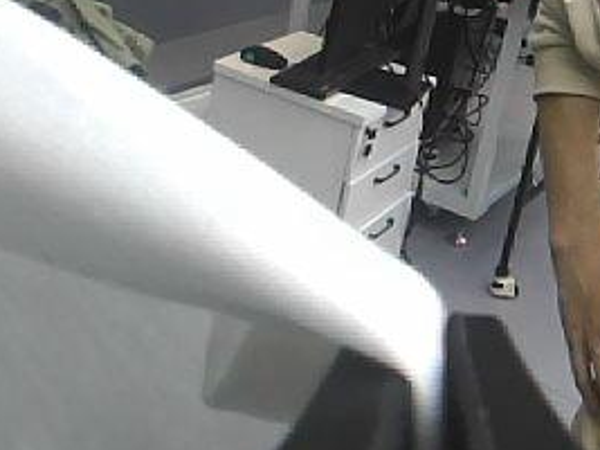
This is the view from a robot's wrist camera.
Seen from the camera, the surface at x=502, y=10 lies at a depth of 2.7 metres.
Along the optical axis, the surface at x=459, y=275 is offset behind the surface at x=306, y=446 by 2.7 metres.
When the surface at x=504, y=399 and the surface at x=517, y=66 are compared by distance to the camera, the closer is the surface at x=504, y=399.
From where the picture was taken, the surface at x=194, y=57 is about 3.3 metres away.
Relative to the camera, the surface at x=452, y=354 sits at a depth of 0.1 metres.
